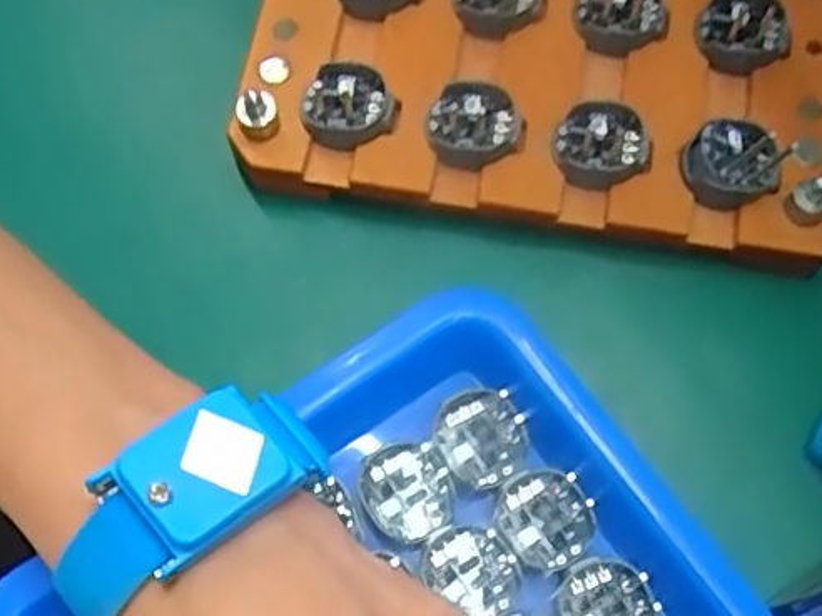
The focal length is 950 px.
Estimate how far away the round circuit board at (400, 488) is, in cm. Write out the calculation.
Edge pixels: (406, 443), (405, 546)
Real size ≈ 2.9 cm
Apparent size = √((406 − 405)² + (546 − 443)²) = 103 px
Depth = focal length × real size ÷ apparent size = 950 × 2.9 ÷ 103 = 26.7 cm
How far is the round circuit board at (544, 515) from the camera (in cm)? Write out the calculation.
Edge pixels: (544, 468), (544, 575)
Real size ≈ 3.0 cm
Apparent size = 575 − 468 = 107 px
Depth = focal length × real size ÷ apparent size = 950 × 3.0 ÷ 107 = 26.6 cm
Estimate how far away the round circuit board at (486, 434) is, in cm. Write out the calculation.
Edge pixels: (480, 388), (480, 492)
Real size ≈ 3.0 cm
Apparent size = 492 − 388 = 104 px
Depth = focal length × real size ÷ apparent size = 950 × 3.0 ÷ 104 = 27.4 cm
